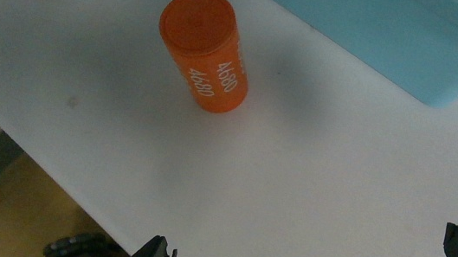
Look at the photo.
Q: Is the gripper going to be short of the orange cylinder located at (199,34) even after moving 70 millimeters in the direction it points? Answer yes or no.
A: Yes.
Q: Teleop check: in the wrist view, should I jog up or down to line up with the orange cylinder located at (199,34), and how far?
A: 33 millimeters up.
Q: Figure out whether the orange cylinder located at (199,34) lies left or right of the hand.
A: Left.
